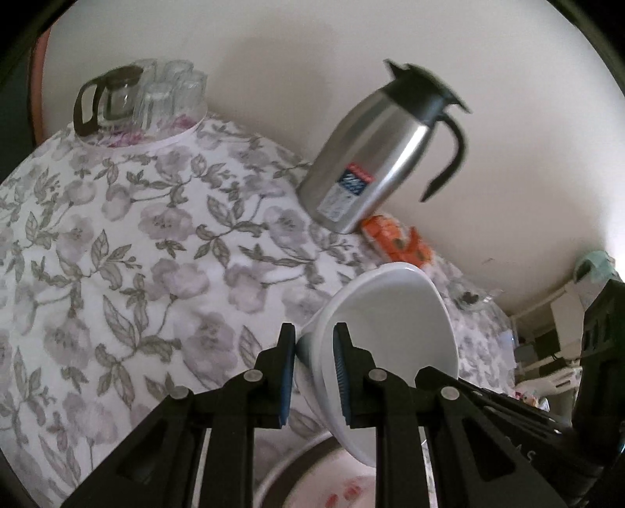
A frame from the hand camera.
At what distance from the camera does pixel (237,367) appear? (Unit: centimeters)
21.8

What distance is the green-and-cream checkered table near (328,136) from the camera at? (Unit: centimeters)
can't see any green-and-cream checkered table

Point to a white bowl.
(395,332)

Find which of pixel (206,382) and pixel (265,414) lies farther from the camera.
pixel (206,382)

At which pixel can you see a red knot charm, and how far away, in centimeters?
no red knot charm in view

